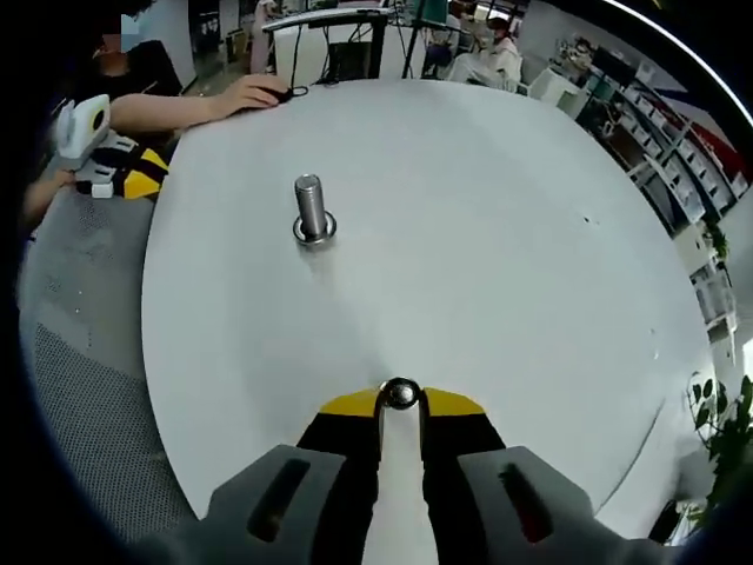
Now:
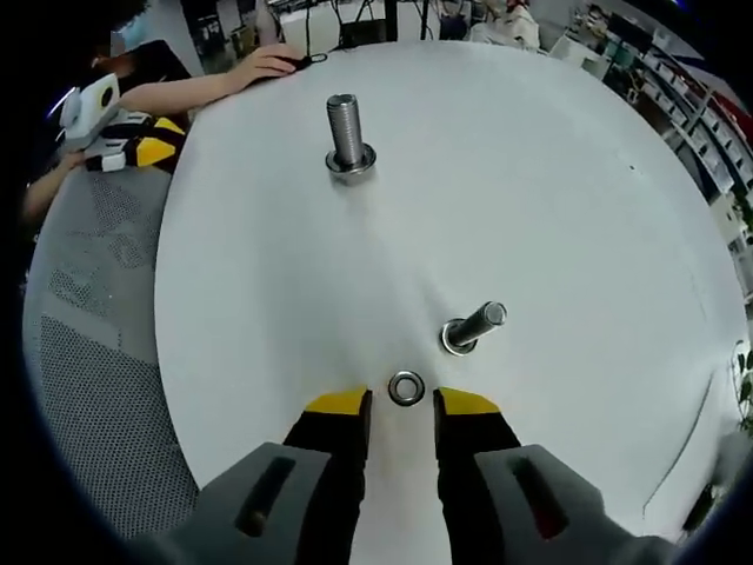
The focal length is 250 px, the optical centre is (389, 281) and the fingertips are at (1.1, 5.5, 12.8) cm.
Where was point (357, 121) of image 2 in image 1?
[321, 200]
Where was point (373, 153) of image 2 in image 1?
[335, 223]
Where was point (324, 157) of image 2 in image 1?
[292, 223]
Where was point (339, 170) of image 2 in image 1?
[304, 238]
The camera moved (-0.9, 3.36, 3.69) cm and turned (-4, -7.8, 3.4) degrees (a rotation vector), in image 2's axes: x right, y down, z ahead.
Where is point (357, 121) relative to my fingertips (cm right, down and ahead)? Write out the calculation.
In image 1: (321, 200)
Lens distortion: too large to triangulate
Depth by eye ≈ 13.5 cm
Right of the camera ≈ -2.1 cm
Down from the camera ≈ -10.2 cm
Offset = (right, down, depth) - fingertips = (-2.1, -10.2, 13.5) - (1.1, 5.5, 12.8) = (-3.2, -15.7, 0.7) cm
Between the fingers? no
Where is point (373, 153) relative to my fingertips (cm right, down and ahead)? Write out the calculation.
In image 1: (335, 223)
Lens distortion: too large to triangulate
Depth by eye ≈ 16.8 cm
Right of the camera ≈ -1.2 cm
Down from the camera ≈ -9.5 cm
Offset = (right, down, depth) - fingertips = (-1.2, -9.5, 16.8) - (1.1, 5.5, 12.8) = (-2.3, -15.0, 4.0) cm
Between the fingers? no
